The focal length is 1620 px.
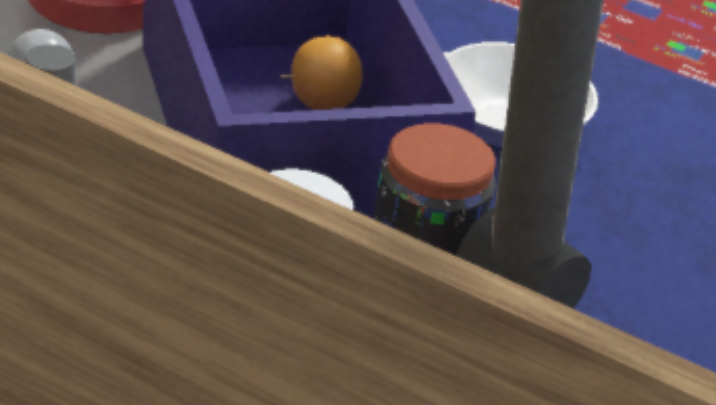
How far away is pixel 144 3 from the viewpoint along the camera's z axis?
4.747 feet

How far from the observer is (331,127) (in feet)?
3.96

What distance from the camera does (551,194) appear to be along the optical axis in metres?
1.03

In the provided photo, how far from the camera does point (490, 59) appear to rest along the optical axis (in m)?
1.47

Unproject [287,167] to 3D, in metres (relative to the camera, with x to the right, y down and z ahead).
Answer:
(-0.053, -0.026, 1.219)

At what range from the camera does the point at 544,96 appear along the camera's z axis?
0.98m

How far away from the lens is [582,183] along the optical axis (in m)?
1.39

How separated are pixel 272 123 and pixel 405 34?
202 millimetres

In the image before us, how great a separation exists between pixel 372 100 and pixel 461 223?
332mm

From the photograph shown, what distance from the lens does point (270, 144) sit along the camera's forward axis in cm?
120.1

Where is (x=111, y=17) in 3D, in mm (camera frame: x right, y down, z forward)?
(-222, -166, 1470)

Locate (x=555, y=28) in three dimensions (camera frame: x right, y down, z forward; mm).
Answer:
(115, -102, 944)

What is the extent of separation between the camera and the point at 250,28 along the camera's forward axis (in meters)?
1.48

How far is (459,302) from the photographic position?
723 mm
